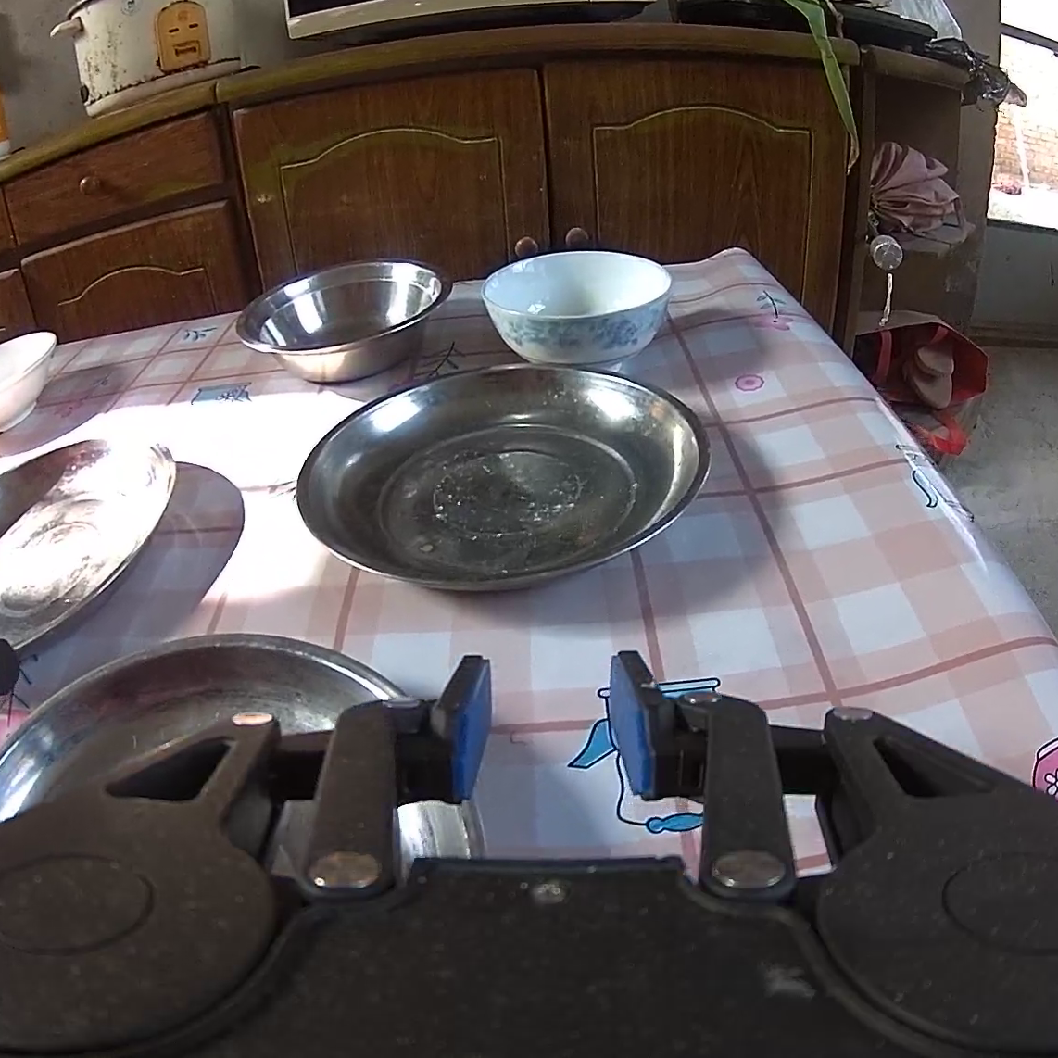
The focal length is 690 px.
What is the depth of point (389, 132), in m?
0.708
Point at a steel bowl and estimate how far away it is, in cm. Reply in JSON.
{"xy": [515, 474], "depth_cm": 38.7}
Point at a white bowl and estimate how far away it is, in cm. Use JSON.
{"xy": [551, 320], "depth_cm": 41.1}
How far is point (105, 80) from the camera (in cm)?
72.8
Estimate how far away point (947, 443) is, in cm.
99.3
